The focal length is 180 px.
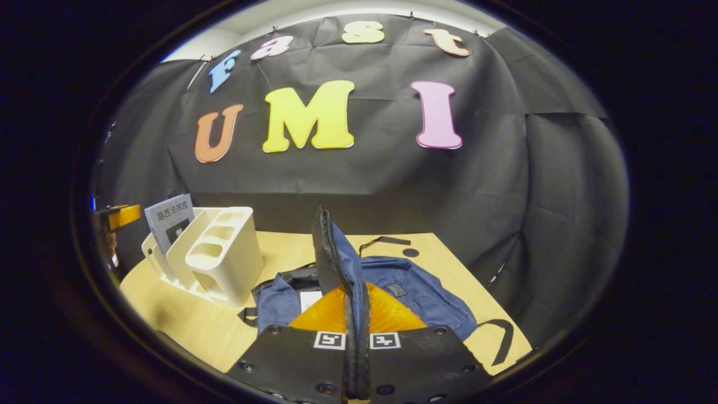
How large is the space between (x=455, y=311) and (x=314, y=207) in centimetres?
56.6

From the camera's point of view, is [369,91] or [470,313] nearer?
[470,313]

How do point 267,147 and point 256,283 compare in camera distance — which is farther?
point 267,147

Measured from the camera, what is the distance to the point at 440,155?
20.74 inches

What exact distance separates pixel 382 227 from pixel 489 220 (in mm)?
427

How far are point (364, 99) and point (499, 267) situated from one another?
95.4cm

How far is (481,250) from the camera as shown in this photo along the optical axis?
0.62 m

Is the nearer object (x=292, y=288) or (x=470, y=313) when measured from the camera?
(x=470, y=313)

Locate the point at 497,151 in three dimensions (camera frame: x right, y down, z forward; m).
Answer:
(0.507, -0.275, 0.470)

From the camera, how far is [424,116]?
0.48 m

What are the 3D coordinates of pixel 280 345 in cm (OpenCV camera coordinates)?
(-3.2, 6.1, 5.4)

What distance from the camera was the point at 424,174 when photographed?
568mm

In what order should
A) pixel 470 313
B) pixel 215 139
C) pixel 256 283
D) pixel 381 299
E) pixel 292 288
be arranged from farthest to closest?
pixel 215 139 → pixel 256 283 → pixel 292 288 → pixel 470 313 → pixel 381 299

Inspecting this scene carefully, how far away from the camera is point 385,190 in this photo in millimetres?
604

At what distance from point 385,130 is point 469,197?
0.40 metres

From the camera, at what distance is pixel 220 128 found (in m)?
0.56

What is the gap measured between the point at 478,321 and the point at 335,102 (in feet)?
2.67

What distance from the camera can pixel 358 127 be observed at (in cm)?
54.3

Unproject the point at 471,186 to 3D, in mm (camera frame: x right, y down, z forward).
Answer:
(413, -131, 554)

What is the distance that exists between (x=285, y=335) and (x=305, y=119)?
69.0 cm

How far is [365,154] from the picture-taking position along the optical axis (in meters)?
0.57

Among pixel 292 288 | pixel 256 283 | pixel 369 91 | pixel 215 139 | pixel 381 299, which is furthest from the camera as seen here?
pixel 215 139

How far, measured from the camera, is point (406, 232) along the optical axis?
0.69 metres
